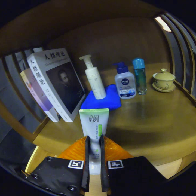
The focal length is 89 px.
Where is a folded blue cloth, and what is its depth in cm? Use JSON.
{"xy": [108, 101], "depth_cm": 27.7}
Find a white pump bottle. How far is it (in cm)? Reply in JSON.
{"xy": [94, 78], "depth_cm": 27.6}
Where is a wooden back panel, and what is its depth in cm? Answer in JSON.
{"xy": [116, 38], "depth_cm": 24.9}
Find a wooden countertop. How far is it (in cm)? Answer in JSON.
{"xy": [159, 127], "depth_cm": 15.8}
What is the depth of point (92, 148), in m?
0.11
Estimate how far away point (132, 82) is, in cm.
25.3
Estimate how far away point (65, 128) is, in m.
0.26
